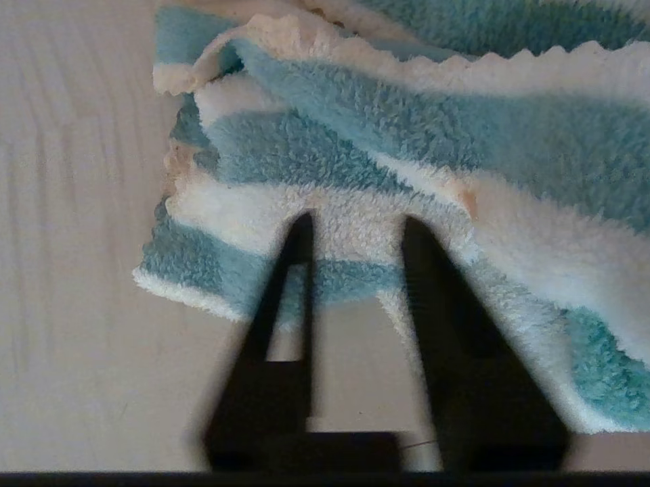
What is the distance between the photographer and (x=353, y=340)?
206 millimetres

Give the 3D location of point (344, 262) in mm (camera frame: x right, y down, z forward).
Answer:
(8, 8, 183)

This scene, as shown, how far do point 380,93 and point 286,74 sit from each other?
0.125 feet

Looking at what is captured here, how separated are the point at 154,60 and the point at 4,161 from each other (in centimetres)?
10.3

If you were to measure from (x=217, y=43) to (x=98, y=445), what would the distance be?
0.208 metres

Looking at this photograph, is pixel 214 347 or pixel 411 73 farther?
pixel 214 347

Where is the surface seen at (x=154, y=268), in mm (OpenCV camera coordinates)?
(-84, 13, 213)

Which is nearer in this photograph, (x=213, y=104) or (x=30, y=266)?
(x=213, y=104)

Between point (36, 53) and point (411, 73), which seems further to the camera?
point (36, 53)

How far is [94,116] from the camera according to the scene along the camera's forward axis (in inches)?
9.34

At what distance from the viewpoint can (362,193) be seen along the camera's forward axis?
0.178 metres

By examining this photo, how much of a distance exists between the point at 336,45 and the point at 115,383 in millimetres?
197

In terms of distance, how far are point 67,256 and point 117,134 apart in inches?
2.79

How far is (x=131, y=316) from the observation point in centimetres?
22.8

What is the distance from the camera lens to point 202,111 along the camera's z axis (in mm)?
194

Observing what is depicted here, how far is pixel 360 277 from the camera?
0.184 m

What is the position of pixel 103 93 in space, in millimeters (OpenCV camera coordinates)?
(-121, -83, 237)

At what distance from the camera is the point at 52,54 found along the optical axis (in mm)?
243

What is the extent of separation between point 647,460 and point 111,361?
262 millimetres

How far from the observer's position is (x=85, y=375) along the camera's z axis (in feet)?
0.748

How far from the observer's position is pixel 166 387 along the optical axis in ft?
0.731
